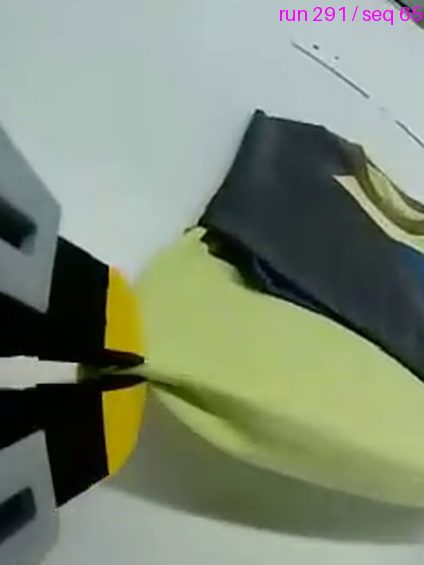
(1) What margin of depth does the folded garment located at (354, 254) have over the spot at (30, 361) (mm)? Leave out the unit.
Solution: 107
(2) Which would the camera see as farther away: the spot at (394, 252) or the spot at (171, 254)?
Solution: spot at (394, 252)
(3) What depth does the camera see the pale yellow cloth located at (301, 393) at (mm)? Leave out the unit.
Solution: 245
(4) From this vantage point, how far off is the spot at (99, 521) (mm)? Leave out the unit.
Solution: 175
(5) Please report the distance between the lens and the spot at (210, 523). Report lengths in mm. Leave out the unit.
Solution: 194
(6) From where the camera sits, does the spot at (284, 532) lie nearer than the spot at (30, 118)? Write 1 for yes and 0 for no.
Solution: 1
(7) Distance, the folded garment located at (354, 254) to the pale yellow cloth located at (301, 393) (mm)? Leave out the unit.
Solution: 132
